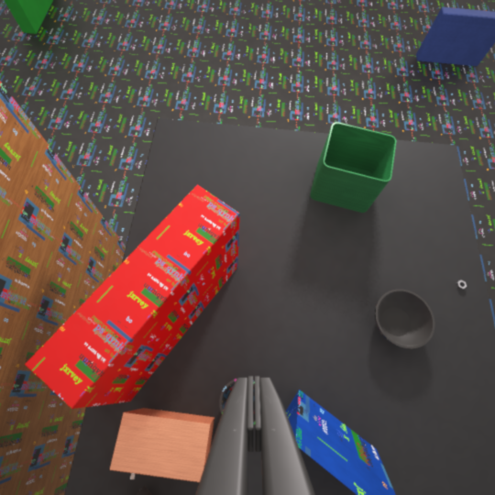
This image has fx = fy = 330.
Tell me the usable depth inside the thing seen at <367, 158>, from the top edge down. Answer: Around 9.7 cm
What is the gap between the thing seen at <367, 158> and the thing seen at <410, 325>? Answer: Around 15.4 cm
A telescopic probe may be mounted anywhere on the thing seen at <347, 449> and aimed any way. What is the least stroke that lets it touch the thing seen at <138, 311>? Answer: Around 18.4 cm
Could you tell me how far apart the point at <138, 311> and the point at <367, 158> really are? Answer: Around 48.4 cm
